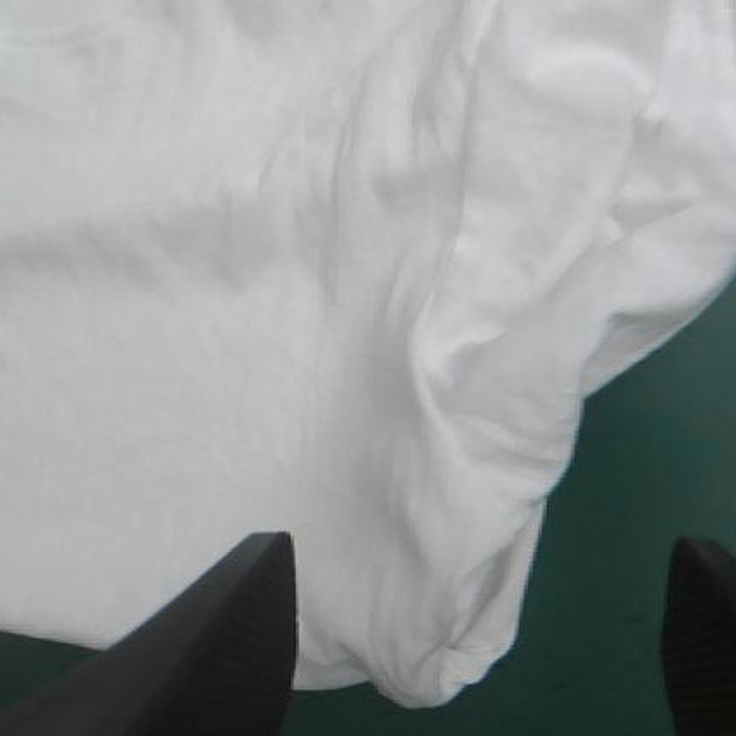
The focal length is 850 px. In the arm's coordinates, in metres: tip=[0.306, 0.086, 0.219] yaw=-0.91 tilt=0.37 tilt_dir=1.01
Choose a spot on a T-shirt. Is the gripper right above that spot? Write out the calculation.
T-shirt: pixel (508, 415)
Spot straight below the gripper: (529, 474)
Gap right in the image ~ -0.006 m
Gap up in the image ~ 0.016 m
Image right, in the arm's axes = (cos(yaw), sin(yaw)) = (cos(-0.91), sin(-0.91)) = (0.614, -0.790)
Image up, in the arm's axes = (-sin(yaw), cos(yaw)) = (0.790, 0.614)
Move = gap right * image right + gap up * image up = -0.006 * (0.614, -0.790) + 0.016 * (0.790, 0.614) = (0.009, 0.015) m
Target = tip + move = (0.306, 0.086) + (0.009, 0.015) = (0.315, 0.101) m
Length of the move = sqrt(0.009**2 + 0.015**2) = 0.017 m
Lined up (within 0.02 m)? 0.017 < 0.02, so yes
